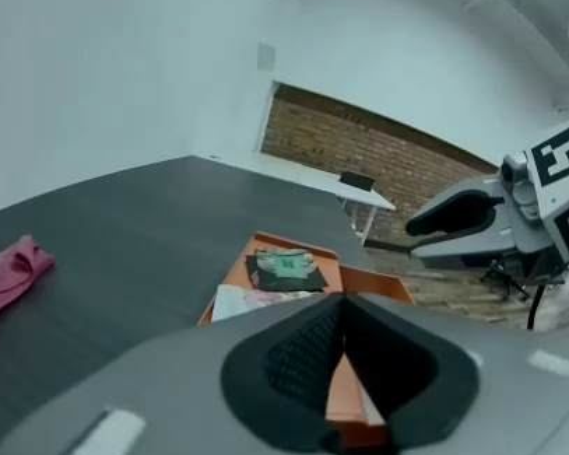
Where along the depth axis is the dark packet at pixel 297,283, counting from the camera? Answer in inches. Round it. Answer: ~9 in
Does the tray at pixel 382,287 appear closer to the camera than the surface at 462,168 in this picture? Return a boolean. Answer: True
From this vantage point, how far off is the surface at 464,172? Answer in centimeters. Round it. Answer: ~174 cm
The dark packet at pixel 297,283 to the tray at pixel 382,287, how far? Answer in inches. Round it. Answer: ~7 in
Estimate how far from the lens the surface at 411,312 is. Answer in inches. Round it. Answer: ~3 in
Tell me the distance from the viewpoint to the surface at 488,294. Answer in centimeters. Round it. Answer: ~153 cm
